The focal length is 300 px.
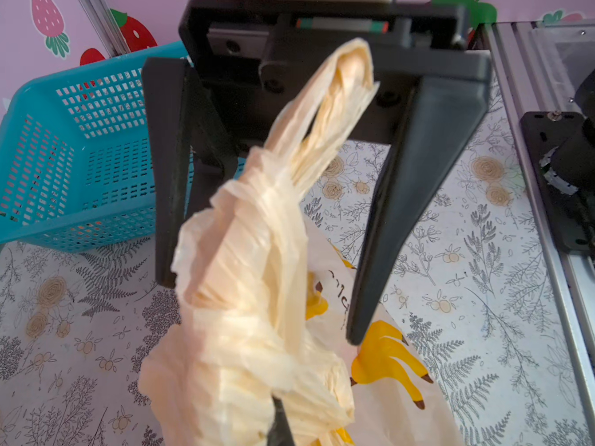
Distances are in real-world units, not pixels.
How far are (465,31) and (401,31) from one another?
0.79 inches

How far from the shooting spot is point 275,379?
0.076m

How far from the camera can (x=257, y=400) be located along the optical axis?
0.072 metres

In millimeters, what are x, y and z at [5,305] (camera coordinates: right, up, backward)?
(-390, -102, -349)

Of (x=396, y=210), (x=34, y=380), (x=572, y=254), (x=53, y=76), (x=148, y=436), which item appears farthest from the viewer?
(x=53, y=76)

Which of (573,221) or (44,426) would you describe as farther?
(573,221)

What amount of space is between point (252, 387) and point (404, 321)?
29.8 centimetres

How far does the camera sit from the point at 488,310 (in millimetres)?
341

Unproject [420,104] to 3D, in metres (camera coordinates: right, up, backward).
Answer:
(0.034, 0.032, -0.091)

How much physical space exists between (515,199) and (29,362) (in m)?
0.622

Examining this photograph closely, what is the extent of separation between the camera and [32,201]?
0.354m

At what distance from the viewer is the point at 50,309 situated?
13.60 inches

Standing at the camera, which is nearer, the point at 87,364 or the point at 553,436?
the point at 553,436

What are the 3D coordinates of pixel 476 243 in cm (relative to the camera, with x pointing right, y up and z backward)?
(20.7, -2.4, -37.7)

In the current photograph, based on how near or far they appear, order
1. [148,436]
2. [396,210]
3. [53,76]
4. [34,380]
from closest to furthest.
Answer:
1. [396,210]
2. [148,436]
3. [34,380]
4. [53,76]

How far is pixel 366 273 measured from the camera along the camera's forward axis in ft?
0.318

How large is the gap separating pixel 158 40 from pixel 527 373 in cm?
80.0

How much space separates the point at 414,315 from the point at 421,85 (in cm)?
29.5

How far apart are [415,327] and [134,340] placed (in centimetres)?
31.9

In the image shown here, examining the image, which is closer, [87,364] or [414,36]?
[414,36]

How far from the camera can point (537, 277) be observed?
35.7 cm

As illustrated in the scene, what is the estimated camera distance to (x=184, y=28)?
11.1 centimetres

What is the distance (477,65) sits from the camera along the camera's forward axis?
0.305 feet
